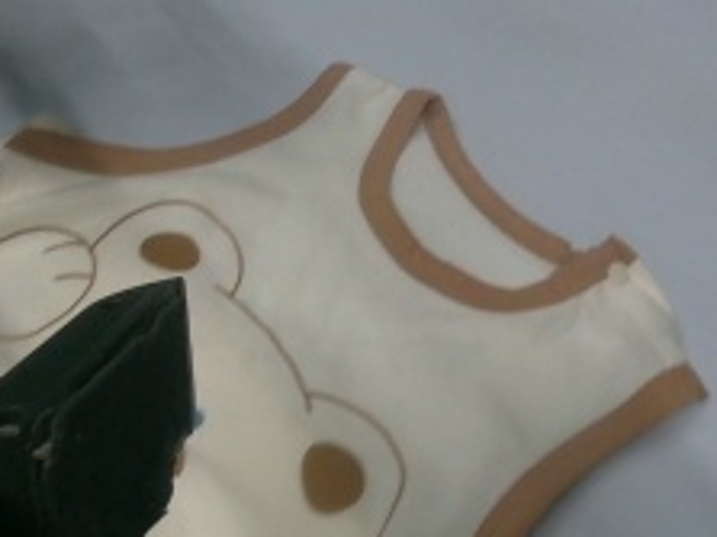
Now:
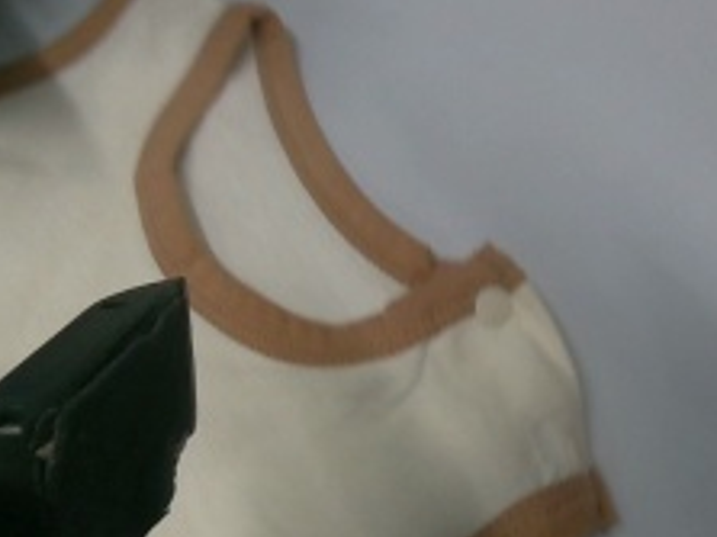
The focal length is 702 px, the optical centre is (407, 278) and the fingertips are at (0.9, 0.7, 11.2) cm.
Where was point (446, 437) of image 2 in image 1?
[598, 348]
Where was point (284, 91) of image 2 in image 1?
[450, 149]
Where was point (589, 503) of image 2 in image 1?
[691, 382]
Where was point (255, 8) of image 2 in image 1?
[428, 94]
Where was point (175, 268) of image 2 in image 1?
[402, 256]
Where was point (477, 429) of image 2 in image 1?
[618, 342]
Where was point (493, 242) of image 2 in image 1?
[615, 234]
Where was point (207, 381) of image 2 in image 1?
[434, 324]
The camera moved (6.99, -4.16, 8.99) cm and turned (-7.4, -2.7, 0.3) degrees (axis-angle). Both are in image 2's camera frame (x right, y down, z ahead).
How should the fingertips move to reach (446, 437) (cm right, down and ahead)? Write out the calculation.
In image 1: (598, 348)
Lens distortion: small
With the camera's turn undone = (598, 348) rotated by (7.4, 2.7, -0.3) degrees = (633, 256)
Disparity in x = 633 - 446 = 187 px
Pixels from centre = 633 - 407 = 226 px
Depth = (focal length * move right - pixels from centre * move ahead) / disparity = (702 * 6.99 - 226 * 8.99) / 187 = (4906.98 - 2031.74) / 187 = 2875.24 / 187 = 15.4 cm
Right of the camera = (x - centre x) * depth / focal length = (446 - 407) * 15.4 / 702 = 0.9 cm
Down from the camera = (y - centre y) * depth / focal length = (437 - 278) * 15.4 / 702 = 3.5 cm
Offset = (right, down, depth) - fingertips = (0.9, 3.5, 15.4) - (0.9, 0.7, 11.2) = (0.0, 2.8, 4.2) cm
If I closed now, would that point be between the fingertips? no
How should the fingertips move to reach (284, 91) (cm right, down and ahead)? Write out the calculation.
In image 1: (450, 149)
Lens distortion: small
With the camera's turn undone = (450, 149) rotated by (7.4, 2.7, -0.3) degrees = (484, 51)
Disparity in x = 484 - 284 = 200 px
Pixels from centre = 484 - 407 = 77 px
Depth = (focal length * move right - pixels from centre * move ahead) / disparity = (702 * 6.99 - 77 * 8.99) / 200 = (4906.98 - 692.23) / 200 = 4214.75 / 200 = 21.1 cm
Right of the camera = (x - centre x) * depth / focal length = (284 - 407) * 21.1 / 702 = -3.7 cm
Down from the camera = (y - centre y) * depth / focal length = (91 - 278) * 21.1 / 702 = -5.6 cm
Offset = (right, down, depth) - fingertips = (-3.7, -5.6, 21.1) - (0.9, 0.7, 11.2) = (-4.6, -6.3, 9.9) cm
If I closed now, would that point be between the fingertips? no
